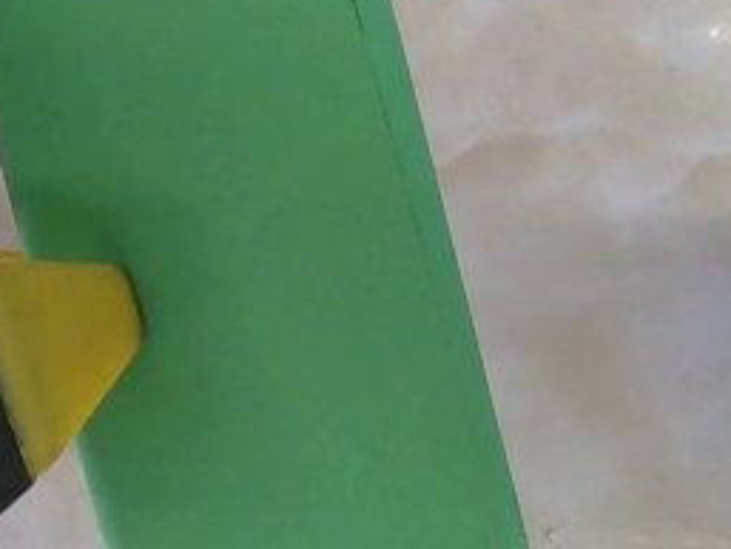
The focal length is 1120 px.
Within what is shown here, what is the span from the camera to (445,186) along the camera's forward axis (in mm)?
163

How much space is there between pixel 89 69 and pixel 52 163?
2.5cm

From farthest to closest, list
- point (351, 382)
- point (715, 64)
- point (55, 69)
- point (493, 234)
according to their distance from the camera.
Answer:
point (55, 69) > point (351, 382) > point (493, 234) > point (715, 64)

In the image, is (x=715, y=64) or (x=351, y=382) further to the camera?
(x=351, y=382)

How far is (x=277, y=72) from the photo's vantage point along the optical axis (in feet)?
0.593

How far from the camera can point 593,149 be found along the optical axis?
14.5 centimetres

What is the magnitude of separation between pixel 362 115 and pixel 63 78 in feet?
0.256

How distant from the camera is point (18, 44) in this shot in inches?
8.98

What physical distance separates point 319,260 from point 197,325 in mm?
34

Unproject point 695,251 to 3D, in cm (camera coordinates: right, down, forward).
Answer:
(3.8, -0.3, 13.9)

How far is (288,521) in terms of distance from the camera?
20.0 cm

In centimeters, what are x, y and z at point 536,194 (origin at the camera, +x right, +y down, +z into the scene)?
(2.2, -1.1, 15.3)

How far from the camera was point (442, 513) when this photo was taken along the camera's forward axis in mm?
177

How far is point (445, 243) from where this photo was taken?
0.166 m

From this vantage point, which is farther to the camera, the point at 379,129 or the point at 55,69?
the point at 55,69

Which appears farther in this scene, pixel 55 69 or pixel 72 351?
pixel 55 69

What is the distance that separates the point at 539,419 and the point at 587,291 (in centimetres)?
2.1

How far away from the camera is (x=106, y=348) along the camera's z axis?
18.9cm

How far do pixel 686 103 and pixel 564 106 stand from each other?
0.055ft

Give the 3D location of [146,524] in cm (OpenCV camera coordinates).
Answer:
(-4.5, 5.1, 22.8)

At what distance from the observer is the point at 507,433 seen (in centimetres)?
16.6

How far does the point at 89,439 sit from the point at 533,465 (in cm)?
11.0

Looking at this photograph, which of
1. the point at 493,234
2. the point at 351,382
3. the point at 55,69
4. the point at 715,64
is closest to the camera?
the point at 715,64
